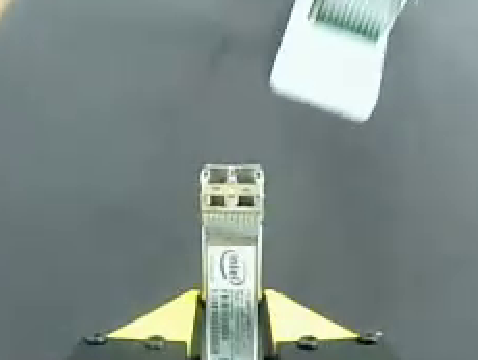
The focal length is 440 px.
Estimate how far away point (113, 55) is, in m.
0.313
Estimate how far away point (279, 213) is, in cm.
27.2
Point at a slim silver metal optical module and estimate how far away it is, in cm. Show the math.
Location: (231, 188)
Endpoints: (202, 273), (260, 273)
Size in the image = 260 - 202 = 58 px
Actual size ≈ 1.6 cm
Distance from the camera = focal length * actual size / size in the image = 440 * 1.6 / 58 = 12.1 cm
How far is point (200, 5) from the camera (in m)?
0.342
